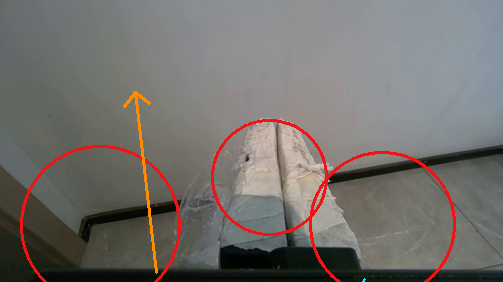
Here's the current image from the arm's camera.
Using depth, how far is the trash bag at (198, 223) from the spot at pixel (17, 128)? About 46.4 centimetres.
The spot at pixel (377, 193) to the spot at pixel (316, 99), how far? About 42.9 centimetres.
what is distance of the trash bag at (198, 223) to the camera About 56.0 centimetres.
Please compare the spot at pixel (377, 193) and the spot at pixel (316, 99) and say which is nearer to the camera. The spot at pixel (316, 99).
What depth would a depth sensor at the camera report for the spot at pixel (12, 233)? About 56.6 centimetres.
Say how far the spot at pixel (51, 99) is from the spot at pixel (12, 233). About 31.6 centimetres.
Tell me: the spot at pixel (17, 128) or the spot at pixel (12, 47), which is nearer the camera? The spot at pixel (12, 47).
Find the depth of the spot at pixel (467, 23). About 61.6 centimetres.
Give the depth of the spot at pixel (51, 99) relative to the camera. About 54.0 centimetres.
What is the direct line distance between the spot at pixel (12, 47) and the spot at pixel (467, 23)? About 98.4 centimetres.
